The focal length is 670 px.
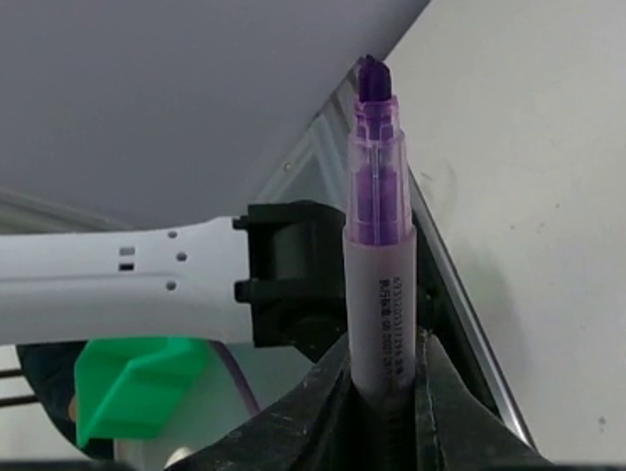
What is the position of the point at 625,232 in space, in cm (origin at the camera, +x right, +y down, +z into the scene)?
(18.1, -0.2, 36.4)

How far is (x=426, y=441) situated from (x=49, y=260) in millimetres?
337

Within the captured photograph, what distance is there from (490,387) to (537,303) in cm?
6.2

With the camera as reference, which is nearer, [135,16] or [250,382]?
[135,16]

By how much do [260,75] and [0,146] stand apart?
0.812ft

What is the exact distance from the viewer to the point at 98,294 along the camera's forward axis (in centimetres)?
37.8

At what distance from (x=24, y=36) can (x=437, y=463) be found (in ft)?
1.978

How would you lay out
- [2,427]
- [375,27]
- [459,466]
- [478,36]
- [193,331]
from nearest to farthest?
[459,466] → [193,331] → [478,36] → [375,27] → [2,427]

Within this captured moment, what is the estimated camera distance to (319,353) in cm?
40.4

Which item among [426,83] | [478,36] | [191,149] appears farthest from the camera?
[191,149]

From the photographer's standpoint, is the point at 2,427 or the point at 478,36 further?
the point at 2,427

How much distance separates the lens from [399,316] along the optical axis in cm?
10.4

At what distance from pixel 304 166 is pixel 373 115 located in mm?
610

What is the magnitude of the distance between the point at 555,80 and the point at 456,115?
9.6 centimetres

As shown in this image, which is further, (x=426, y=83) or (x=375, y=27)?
(x=375, y=27)

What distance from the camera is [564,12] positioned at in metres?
0.456

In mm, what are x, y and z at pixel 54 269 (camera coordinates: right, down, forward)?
(-138, 19, 381)

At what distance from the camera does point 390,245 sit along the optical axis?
97mm

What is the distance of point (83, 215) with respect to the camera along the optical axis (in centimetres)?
73.3

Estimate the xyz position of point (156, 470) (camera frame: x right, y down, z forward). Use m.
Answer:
(-0.178, 0.270, 0.781)

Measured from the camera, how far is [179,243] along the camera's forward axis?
0.395 metres

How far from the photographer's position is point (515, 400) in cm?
39.4

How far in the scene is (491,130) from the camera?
0.482m
